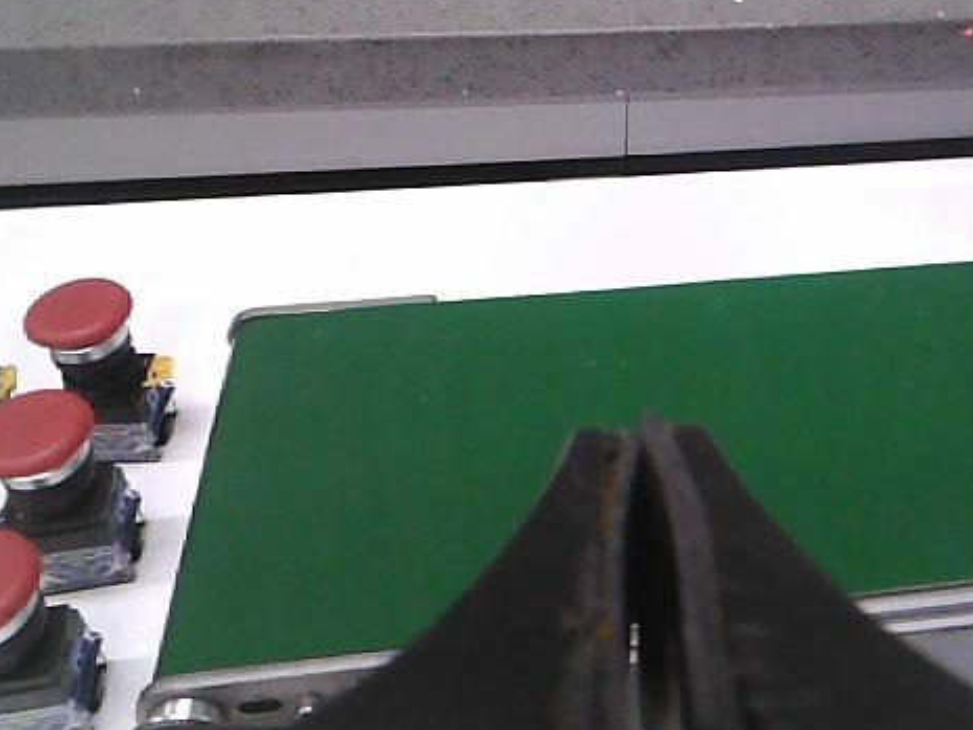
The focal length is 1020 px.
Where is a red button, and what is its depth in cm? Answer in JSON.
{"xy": [74, 316], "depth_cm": 39.2}
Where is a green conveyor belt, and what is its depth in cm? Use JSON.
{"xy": [957, 421], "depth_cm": 36.5}
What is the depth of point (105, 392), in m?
0.409
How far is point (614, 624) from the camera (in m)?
0.076
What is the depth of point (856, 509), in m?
0.335
